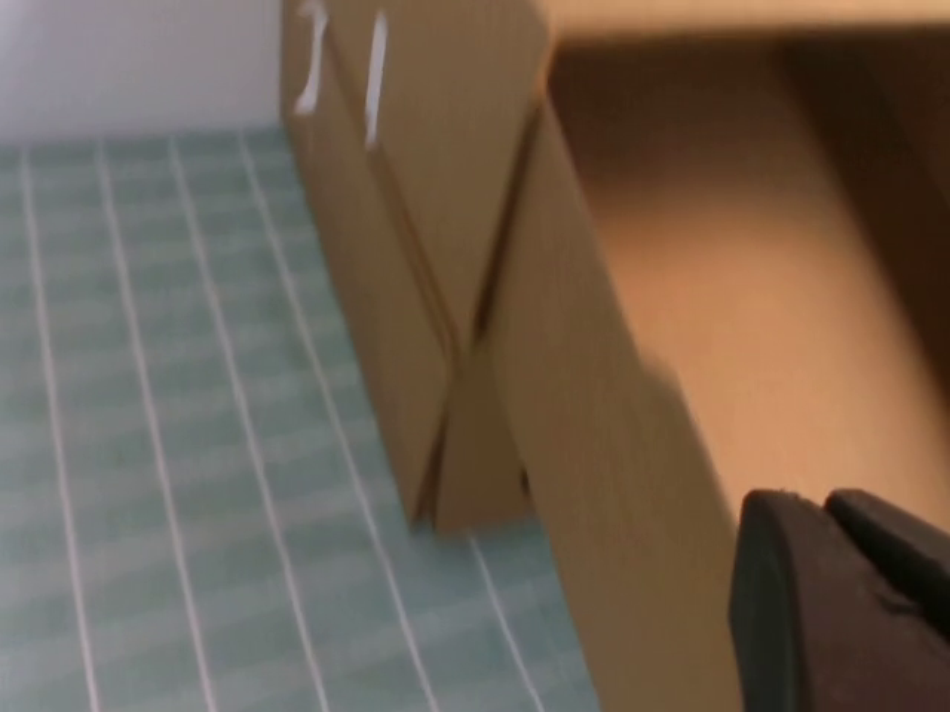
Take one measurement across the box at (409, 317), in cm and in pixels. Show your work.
Real span ≈ 28.3 cm
Endpoints: (324, 48), (476, 526)
Apparent span = sqrt((476 - 324)^2 + (526 - 48)^2) = 502 px
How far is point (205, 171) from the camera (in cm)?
62.6
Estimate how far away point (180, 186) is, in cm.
61.4
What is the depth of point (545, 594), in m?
0.47
